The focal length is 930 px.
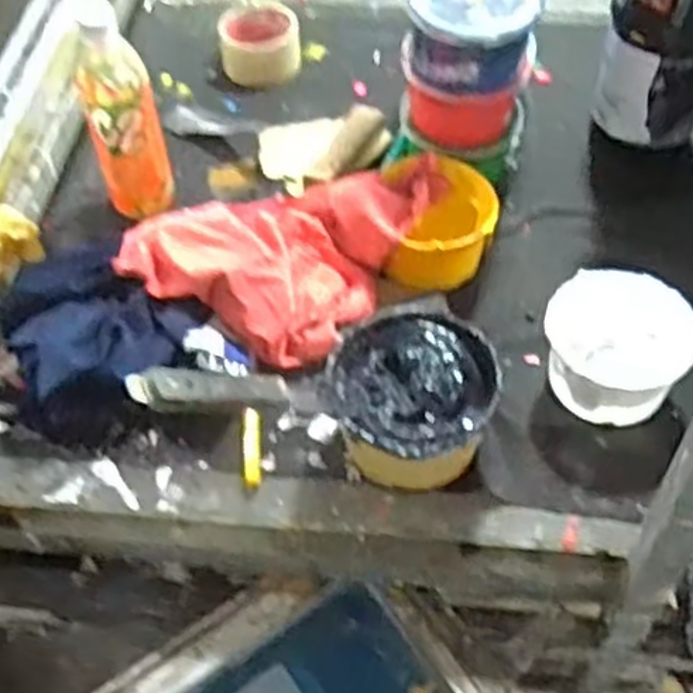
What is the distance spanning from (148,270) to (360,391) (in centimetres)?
21.8

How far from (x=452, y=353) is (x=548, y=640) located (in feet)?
0.79

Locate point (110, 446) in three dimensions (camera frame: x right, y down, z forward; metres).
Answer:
(-0.194, 0.083, 0.765)

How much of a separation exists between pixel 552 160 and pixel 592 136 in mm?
62

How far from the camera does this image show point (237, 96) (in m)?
1.06

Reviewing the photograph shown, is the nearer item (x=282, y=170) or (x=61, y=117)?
(x=282, y=170)

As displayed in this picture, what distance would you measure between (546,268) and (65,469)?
0.47 meters

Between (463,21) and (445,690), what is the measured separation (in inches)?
21.57

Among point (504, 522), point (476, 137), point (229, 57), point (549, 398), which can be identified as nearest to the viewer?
point (504, 522)

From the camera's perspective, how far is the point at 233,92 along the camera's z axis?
106.0 cm

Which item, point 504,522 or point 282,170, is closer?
point 504,522

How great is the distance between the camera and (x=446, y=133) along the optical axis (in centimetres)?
89.4

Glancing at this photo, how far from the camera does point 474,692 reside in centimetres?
72.3

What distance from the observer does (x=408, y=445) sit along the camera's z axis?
2.180 ft

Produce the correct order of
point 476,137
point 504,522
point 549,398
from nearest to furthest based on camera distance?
point 504,522 < point 549,398 < point 476,137

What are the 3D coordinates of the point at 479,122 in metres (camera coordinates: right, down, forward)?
(0.127, -0.214, 0.889)

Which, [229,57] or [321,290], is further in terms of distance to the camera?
[229,57]

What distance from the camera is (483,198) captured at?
2.831 feet

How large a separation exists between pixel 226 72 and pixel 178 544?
560mm

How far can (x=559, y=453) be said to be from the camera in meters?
0.75

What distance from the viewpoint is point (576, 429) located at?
0.77 meters

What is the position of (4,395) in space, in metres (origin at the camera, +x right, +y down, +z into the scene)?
(-0.295, 0.043, 0.805)

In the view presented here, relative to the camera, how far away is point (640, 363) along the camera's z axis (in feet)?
2.60
